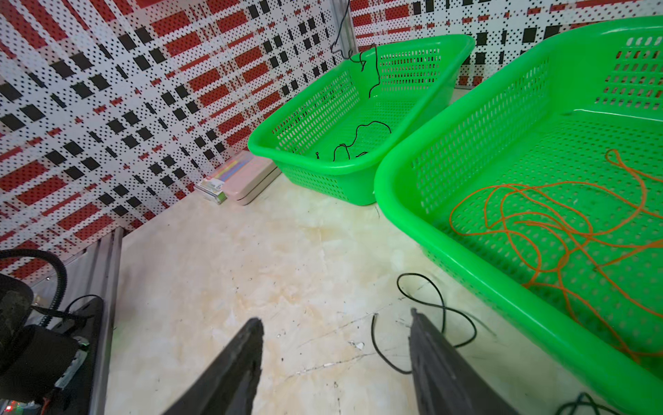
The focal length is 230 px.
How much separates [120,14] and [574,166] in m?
0.733

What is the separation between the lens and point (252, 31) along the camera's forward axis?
0.547 meters

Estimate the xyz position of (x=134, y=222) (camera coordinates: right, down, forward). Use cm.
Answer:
(-47.1, 4.0, 54.7)

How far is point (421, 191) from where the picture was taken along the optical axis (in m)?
0.259

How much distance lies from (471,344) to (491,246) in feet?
0.309

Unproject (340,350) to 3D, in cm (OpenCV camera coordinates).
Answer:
(0.7, 12.8, 21.7)

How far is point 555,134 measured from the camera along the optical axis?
0.311 metres

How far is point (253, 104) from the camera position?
2.000ft

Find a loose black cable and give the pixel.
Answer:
[372,329]

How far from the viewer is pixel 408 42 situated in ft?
1.541

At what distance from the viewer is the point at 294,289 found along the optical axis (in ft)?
0.910

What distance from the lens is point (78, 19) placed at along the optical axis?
0.390m

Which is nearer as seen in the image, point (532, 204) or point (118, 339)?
point (532, 204)

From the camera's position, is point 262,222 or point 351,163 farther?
point 262,222

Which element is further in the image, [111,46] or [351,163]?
[111,46]

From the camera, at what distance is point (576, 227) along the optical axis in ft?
0.728

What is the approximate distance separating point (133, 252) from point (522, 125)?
2.207ft

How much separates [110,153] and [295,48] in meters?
0.481
